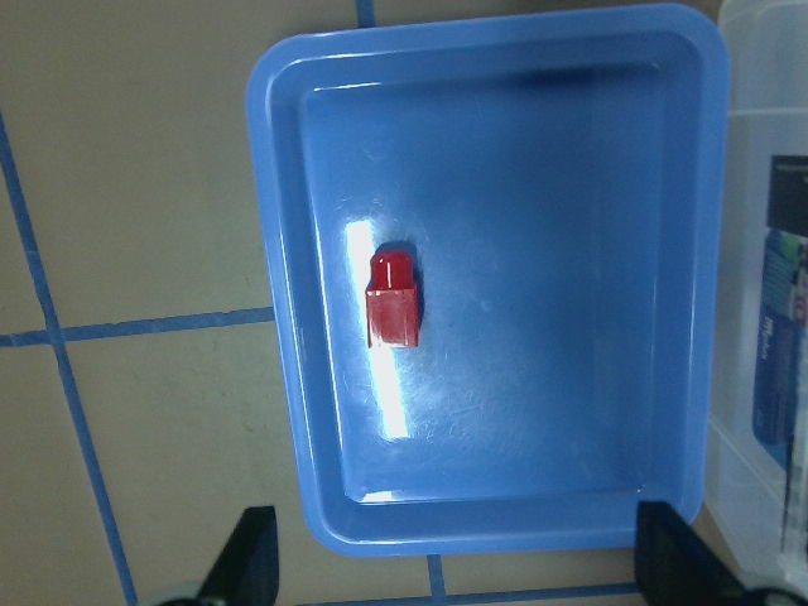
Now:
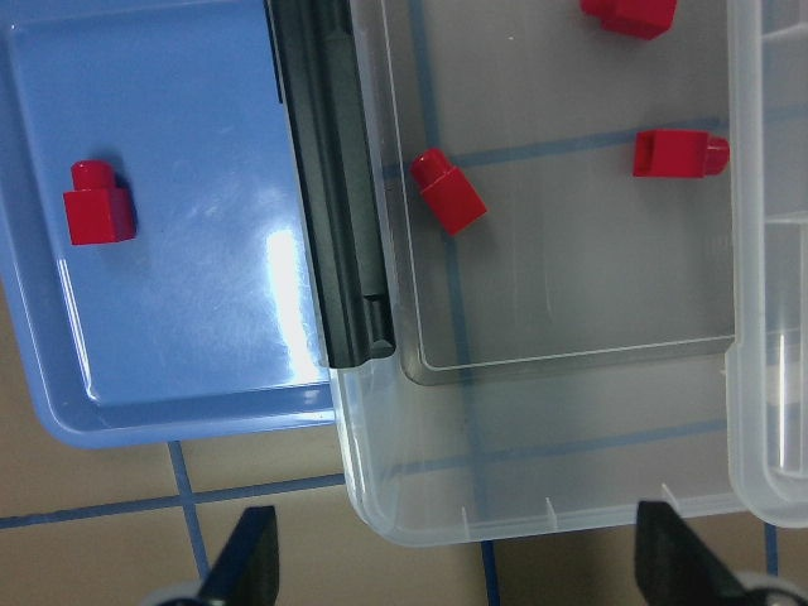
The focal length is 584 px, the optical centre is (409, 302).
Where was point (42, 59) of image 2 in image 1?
[337, 133]
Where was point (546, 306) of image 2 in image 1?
out of view
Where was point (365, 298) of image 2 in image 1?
out of view
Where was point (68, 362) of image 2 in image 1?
[334, 460]
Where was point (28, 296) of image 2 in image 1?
[307, 395]
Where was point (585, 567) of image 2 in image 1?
out of view
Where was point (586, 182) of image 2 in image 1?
out of view
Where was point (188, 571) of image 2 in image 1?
out of view
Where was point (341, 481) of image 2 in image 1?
[614, 597]
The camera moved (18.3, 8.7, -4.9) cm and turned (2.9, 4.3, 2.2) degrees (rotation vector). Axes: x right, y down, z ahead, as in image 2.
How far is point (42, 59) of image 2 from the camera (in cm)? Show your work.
Match in image 1: (337, 133)
Lens distortion: small
Corrected for the turn = (337, 133) rotated by (-2.9, -4.3, -2.2) degrees = (287, 166)
Disparity in x = 287 - 42 = 245 px
Pixels from centre = 287 - 409 = -122 px
Depth = (focal length * move right - pixels from centre * move ahead) / disparity = (584 * 18.3 - (-122) * (-4.9)) / 245 = (10687.2 - 597.8) / 245 = 10089.4 / 245 = 41.2 cm
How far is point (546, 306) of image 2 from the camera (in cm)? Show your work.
Match in image 1: out of view, so can't triangulate
Estimated depth ≈ 44.9 cm
